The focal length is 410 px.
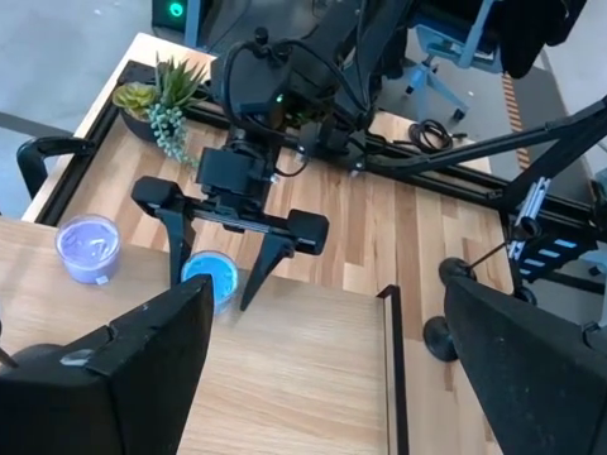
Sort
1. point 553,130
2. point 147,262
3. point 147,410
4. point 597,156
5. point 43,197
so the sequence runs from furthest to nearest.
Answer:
1. point 597,156
2. point 553,130
3. point 43,197
4. point 147,262
5. point 147,410

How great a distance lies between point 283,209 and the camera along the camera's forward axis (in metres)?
0.667

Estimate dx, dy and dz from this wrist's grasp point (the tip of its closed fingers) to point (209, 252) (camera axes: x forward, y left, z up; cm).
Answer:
(27.3, 9.6, -0.3)

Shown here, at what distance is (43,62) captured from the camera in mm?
1786

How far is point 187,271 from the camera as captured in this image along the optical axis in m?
0.375

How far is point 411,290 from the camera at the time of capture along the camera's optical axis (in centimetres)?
65.6

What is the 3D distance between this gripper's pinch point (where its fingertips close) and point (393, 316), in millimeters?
323

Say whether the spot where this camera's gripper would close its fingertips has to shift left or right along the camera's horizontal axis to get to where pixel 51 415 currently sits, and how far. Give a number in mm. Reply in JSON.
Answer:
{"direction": "left", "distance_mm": 37}

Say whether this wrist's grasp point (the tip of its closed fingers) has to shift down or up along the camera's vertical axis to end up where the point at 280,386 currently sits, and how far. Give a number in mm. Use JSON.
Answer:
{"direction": "down", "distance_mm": 126}

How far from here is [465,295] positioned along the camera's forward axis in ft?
0.315

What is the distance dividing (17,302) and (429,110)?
95.08 inches

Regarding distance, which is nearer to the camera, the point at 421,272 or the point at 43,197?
the point at 43,197

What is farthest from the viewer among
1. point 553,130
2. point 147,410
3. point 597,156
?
point 597,156

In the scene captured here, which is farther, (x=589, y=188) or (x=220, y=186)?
(x=589, y=188)

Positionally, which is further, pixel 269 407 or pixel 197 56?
pixel 197 56

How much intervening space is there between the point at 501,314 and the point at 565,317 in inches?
84.87

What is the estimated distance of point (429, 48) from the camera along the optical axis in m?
2.172

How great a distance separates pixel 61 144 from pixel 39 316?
313 millimetres

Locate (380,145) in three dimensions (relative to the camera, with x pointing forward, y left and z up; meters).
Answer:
(0.789, -0.146, 0.156)

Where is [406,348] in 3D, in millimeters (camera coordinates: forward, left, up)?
(598, -150, -176)

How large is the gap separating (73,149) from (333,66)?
401 mm

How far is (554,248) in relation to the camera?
2.890 ft

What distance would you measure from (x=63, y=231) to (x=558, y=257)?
95.2 centimetres

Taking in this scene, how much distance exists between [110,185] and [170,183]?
26.3 cm

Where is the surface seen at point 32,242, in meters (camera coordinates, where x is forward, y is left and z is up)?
(0.375, 0.255, -0.014)

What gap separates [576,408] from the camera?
0.065m

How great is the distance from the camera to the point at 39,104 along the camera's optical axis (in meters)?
1.665
